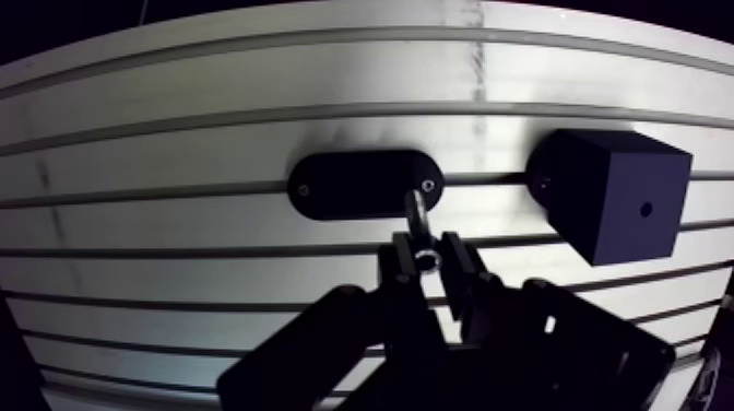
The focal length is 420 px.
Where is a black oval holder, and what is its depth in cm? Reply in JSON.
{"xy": [350, 184], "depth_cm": 27.2}
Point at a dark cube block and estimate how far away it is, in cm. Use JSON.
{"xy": [612, 197], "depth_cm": 21.5}
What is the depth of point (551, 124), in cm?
27.0
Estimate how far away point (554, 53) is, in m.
0.25
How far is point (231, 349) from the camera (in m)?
0.34
